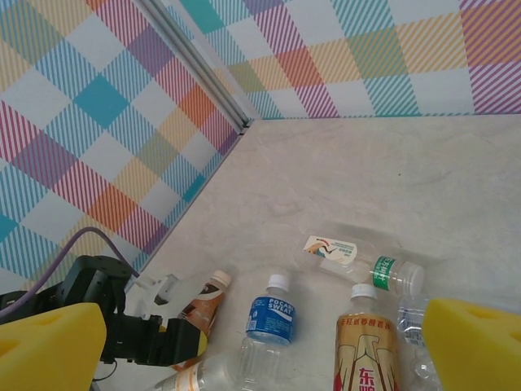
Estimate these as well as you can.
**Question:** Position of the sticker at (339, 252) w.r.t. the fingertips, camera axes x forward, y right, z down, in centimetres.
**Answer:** (32.7, 10.7, 3.8)

